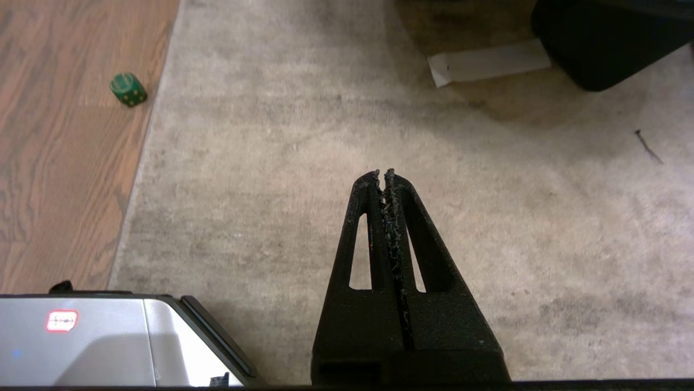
What depth does the camera see the green die near (127,89) at? Use cm. Leave out the unit.
72.0

What is the depth value of point (71,238)? Use cm. Leave out the unit.
66.8

Compute the norm of the vector from the green die near (127,89) to point (569,278). Use cm. Leave out the unit.
93.3

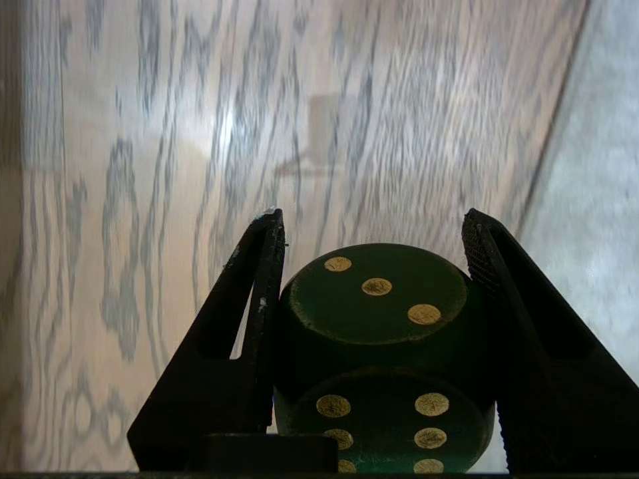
What depth does the camera see point (42,384) at? Use cm. Leave out the unit.
44.5

What is the depth value of point (36,120)? Use cm. Leave out the unit.
36.2

Compute the norm of the vector from point (174,174) to point (417,31). Use cm. Leave out the unit.
24.0

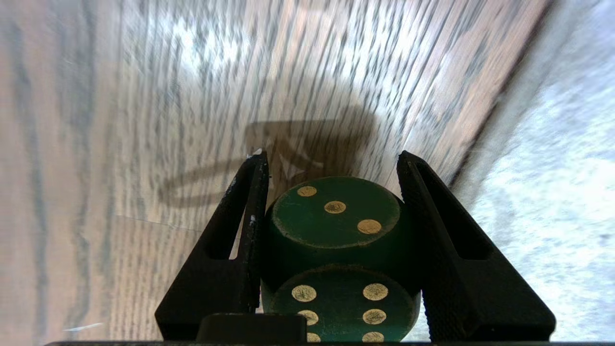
What depth does the camera see point (461,49) at? Use cm. Leave out the unit.
14.4

What is the depth value of point (195,207)? Use cm. Leave out the unit.
17.1

Compute the norm of the vector from point (461,49) to point (418,31). Use cm. Leave out the unit.
2.2

